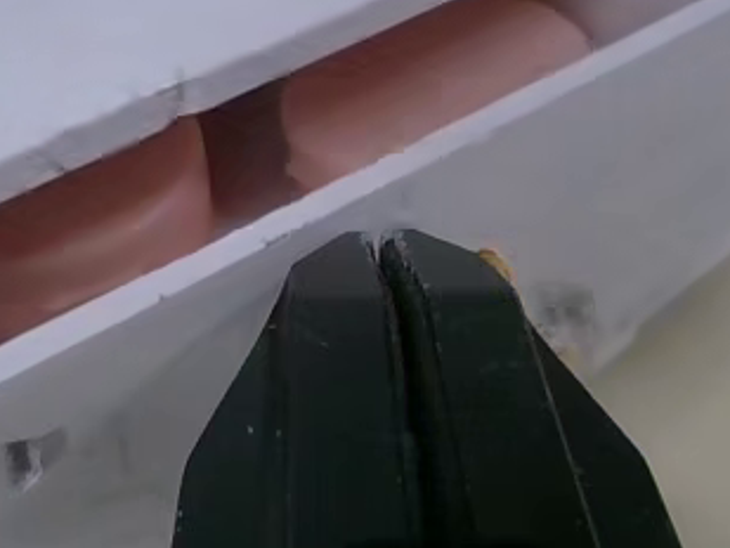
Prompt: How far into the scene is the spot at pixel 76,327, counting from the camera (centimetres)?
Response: about 8.8 centimetres

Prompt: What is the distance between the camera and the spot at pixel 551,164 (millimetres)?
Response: about 120 millimetres

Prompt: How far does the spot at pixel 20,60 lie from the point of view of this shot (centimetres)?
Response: about 12.2 centimetres

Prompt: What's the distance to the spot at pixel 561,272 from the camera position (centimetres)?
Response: about 13.2 centimetres

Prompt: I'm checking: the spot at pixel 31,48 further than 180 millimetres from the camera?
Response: no

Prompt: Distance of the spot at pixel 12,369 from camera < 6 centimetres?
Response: no

